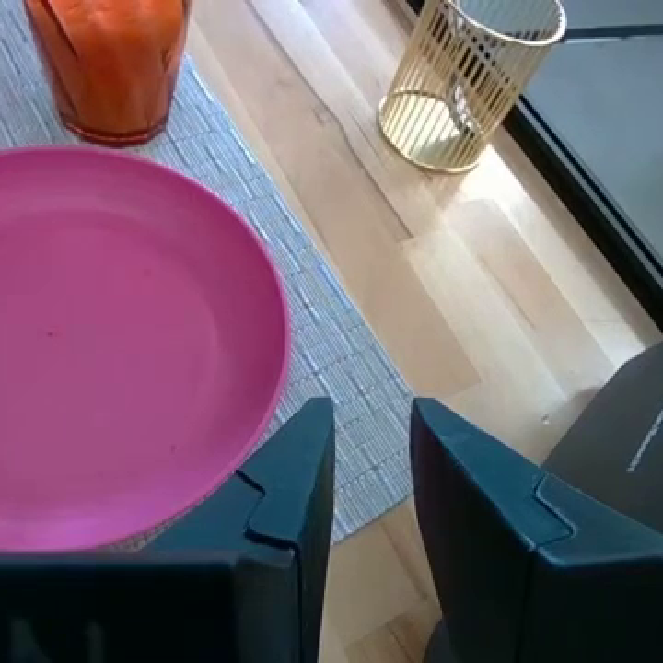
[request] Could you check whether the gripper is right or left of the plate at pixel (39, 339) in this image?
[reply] right
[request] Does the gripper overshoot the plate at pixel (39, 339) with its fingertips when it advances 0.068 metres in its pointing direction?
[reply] nope
